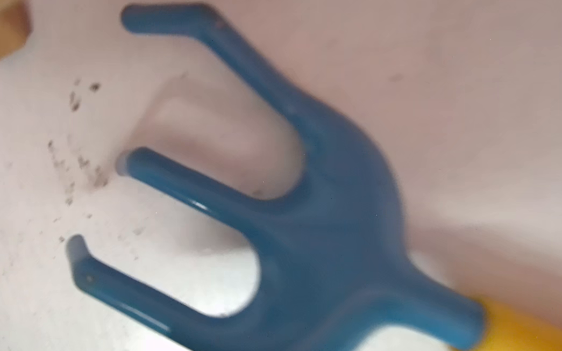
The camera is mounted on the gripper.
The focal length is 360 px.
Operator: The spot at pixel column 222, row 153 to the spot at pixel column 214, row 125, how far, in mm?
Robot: approximately 8 mm
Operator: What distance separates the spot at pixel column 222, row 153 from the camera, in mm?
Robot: approximately 111 mm
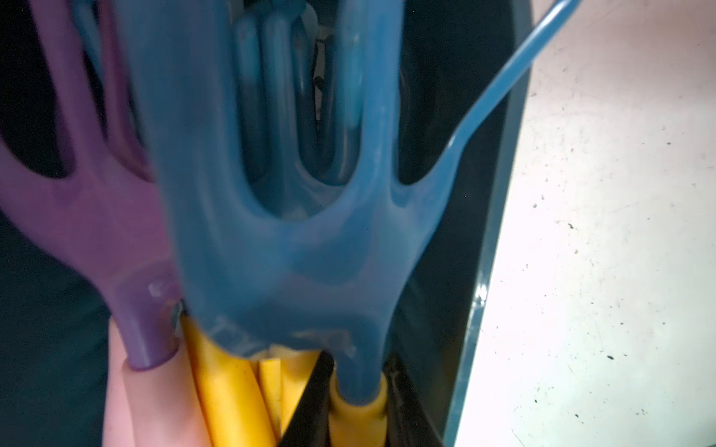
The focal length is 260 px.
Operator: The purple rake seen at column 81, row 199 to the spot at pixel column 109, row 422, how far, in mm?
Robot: approximately 92 mm
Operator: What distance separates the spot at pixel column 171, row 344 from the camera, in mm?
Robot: approximately 90 mm
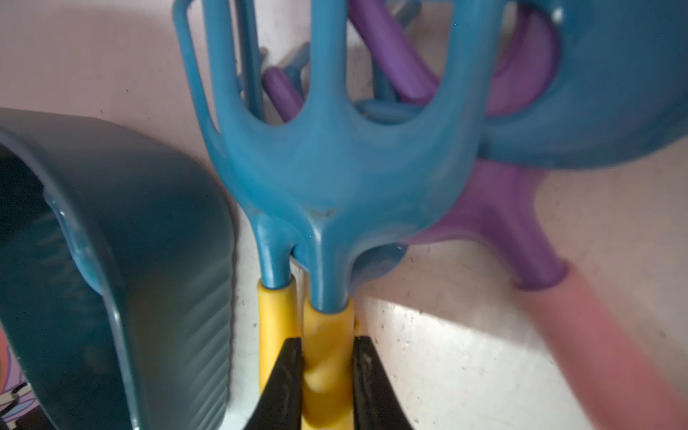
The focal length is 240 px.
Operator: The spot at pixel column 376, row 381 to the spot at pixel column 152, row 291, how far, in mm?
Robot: approximately 86 mm
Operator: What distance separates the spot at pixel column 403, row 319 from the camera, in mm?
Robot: approximately 112 mm
